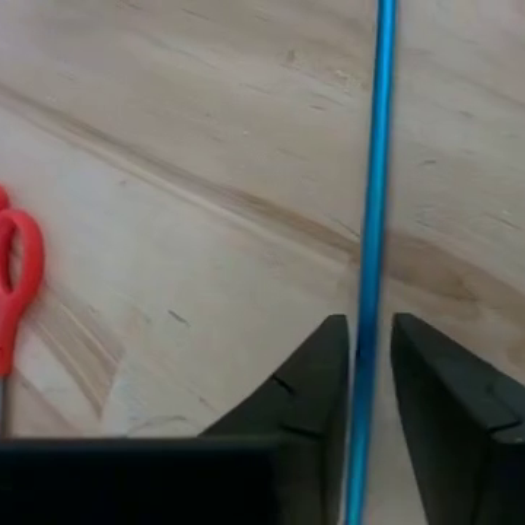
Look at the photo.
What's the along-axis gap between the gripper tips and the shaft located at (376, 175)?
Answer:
17 millimeters or so.
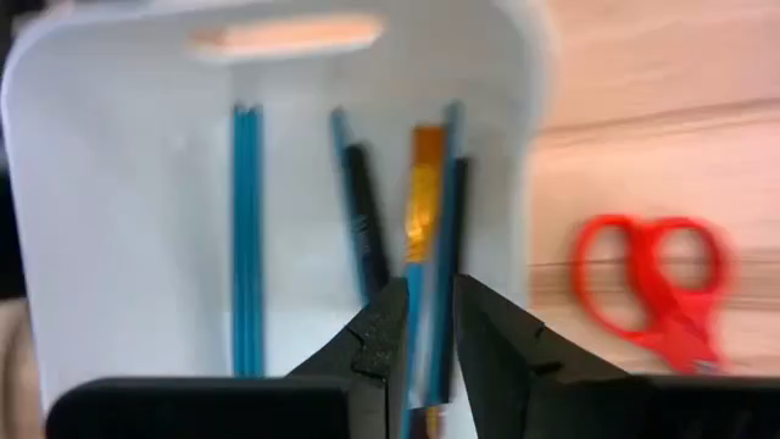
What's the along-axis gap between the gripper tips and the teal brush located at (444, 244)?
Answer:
59 millimeters or so.
